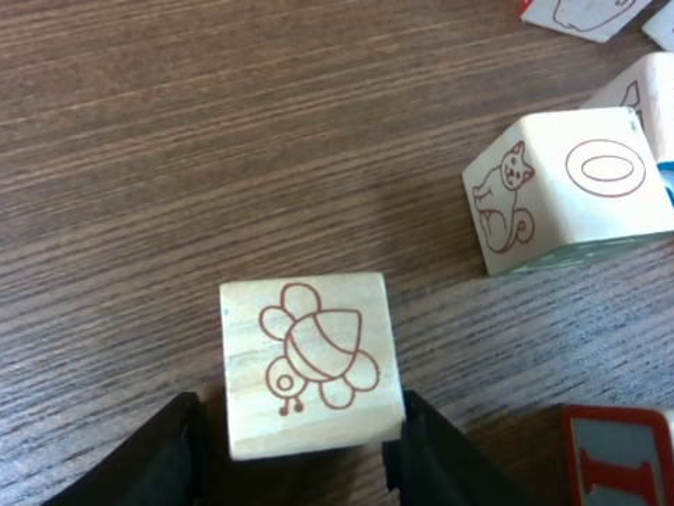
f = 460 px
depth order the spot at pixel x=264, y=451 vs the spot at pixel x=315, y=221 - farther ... The spot at pixel x=315, y=221.
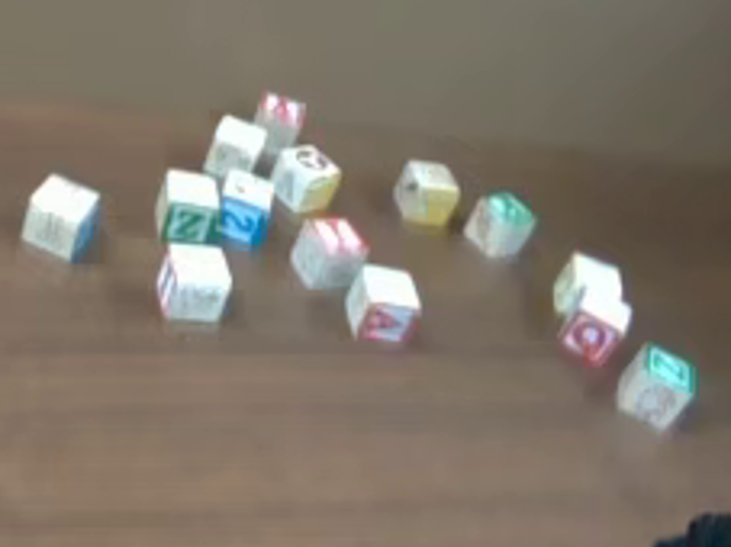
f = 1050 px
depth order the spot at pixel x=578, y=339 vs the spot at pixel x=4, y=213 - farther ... The spot at pixel x=578, y=339.
